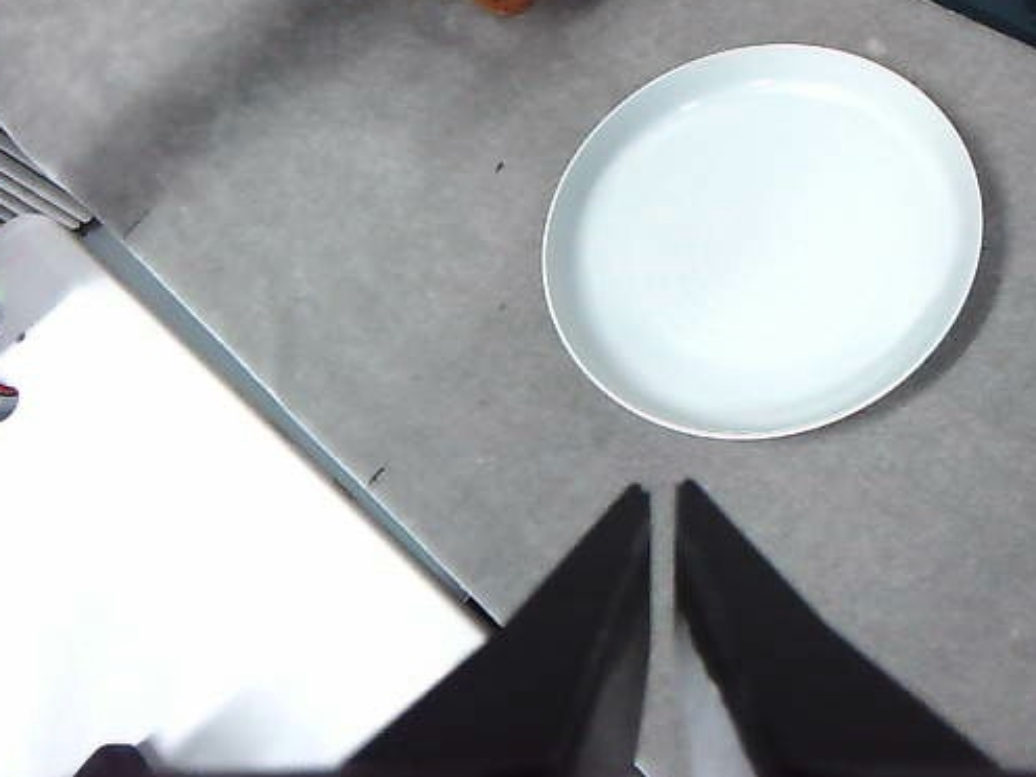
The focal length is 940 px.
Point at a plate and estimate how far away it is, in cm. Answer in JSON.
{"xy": [763, 228], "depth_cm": 40.9}
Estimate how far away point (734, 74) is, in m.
0.436
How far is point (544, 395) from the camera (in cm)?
40.8
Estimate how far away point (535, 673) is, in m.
0.078
